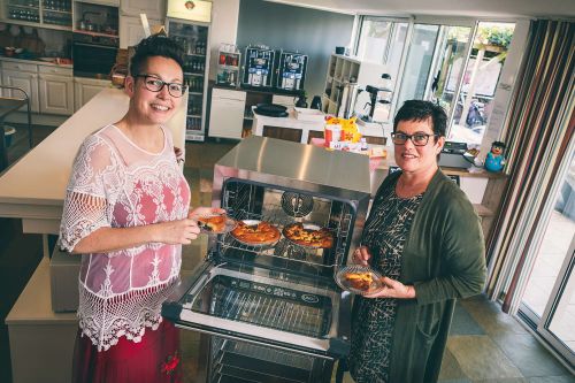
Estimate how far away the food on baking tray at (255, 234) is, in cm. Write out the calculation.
Edges: (230, 232), (280, 234)
Real size: about 20.3 cm
Size in pixels = sqrt((280 - 230)^2 + (234 - 232)^2) = 50 px
Focal length: about 440 px
Distance from the camera = focal length * real size / size in pixels = 440 * 20.3 / 50 = 178.6 cm
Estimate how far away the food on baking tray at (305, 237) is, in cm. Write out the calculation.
Edges: (283, 230), (333, 241)
Real size: about 21.5 cm
Size in pixels = sqrt((333 - 283)^2 + (241 - 230)^2) = 51 px
Distance from the camera = focal length * real size / size in pixels = 440 * 21.5 / 51 = 185.5 cm
